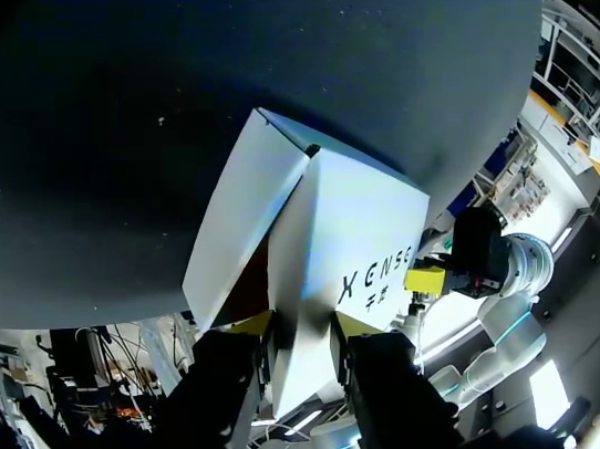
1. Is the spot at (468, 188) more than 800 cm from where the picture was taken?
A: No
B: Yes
A
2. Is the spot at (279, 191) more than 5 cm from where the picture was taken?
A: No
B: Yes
B
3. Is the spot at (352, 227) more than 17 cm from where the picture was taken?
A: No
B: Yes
A
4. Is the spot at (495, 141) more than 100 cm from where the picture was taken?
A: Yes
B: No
B
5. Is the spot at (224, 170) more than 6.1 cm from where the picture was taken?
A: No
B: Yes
B
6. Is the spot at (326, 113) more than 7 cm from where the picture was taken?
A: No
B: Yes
B
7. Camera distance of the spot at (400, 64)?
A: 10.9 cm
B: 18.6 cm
A
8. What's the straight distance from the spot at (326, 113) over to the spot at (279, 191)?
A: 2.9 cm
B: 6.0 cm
B
